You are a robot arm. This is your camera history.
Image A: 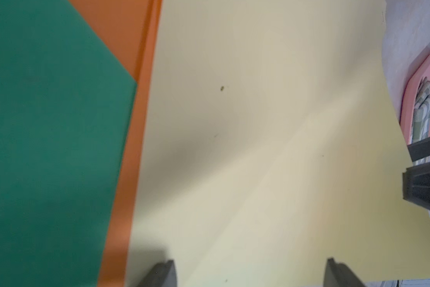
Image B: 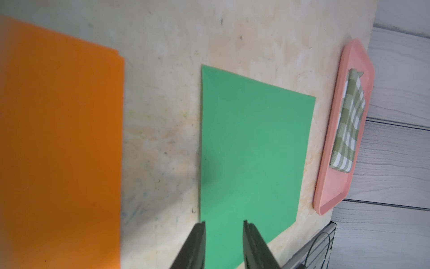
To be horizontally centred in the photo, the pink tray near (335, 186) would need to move left.
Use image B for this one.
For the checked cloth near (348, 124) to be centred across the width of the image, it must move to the left.
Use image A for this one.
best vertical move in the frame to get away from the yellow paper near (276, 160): down
